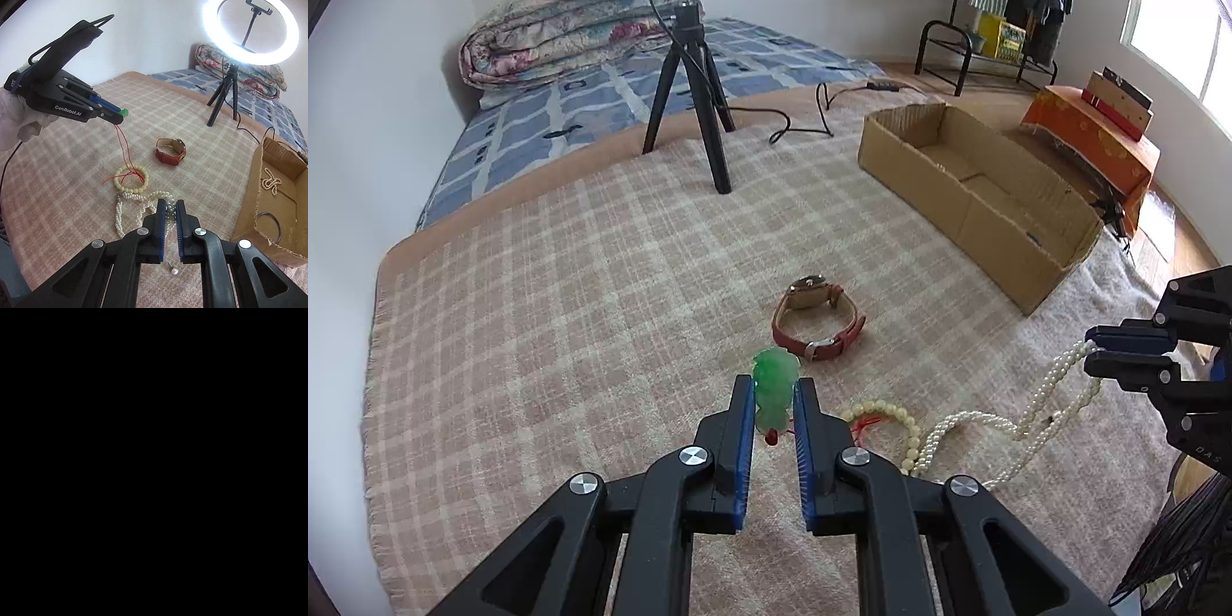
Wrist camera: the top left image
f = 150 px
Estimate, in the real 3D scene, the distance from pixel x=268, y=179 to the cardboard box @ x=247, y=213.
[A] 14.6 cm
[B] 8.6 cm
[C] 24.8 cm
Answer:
[A] 14.6 cm
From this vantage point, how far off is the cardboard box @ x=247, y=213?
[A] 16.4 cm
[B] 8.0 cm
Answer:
[A] 16.4 cm
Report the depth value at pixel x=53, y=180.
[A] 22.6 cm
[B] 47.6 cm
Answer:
[A] 22.6 cm
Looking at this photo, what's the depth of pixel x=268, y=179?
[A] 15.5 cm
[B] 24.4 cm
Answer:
[B] 24.4 cm
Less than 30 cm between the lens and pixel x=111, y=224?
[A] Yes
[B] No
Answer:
[A] Yes
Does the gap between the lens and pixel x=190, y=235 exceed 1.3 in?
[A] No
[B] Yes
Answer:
[B] Yes
